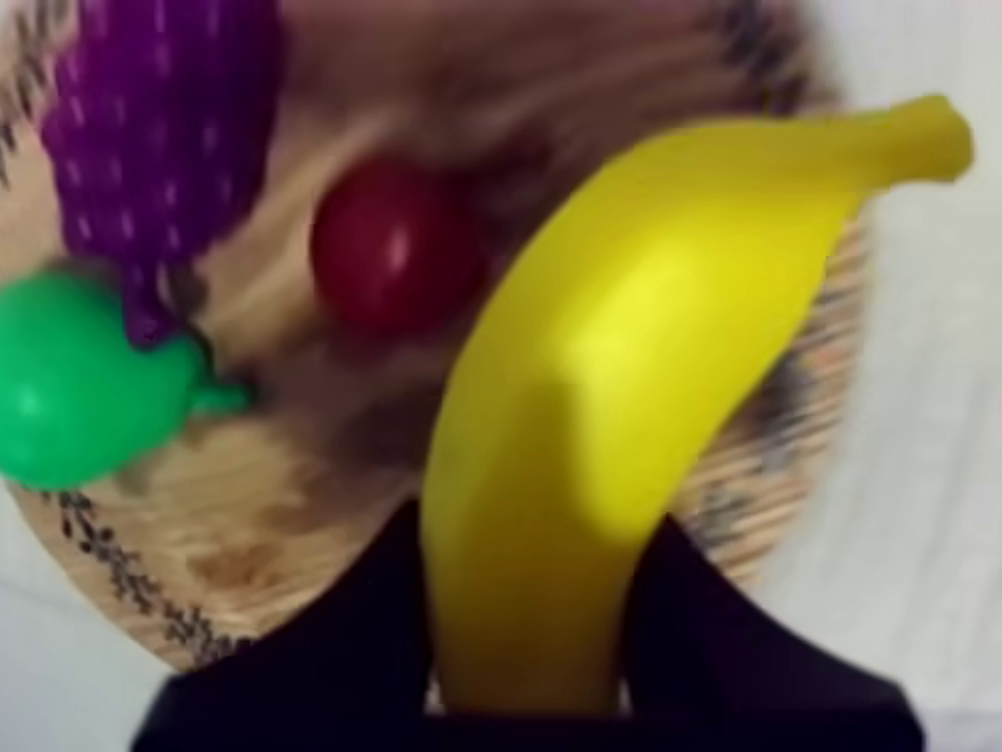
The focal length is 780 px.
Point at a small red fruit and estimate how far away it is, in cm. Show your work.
Position in the image: (395, 237)
Edge pixels: (387, 156), (407, 332)
Span in pixels = sqrt((407 - 387)^2 + (332 - 156)^2) = 177 px
Actual span ≈ 4.5 cm
Depth = focal length * actual span / span in pixels = 780 * 4.5 / 177 = 19.8 cm
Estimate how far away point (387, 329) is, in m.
0.195
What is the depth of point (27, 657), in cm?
26.4
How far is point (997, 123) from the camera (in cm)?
20.9
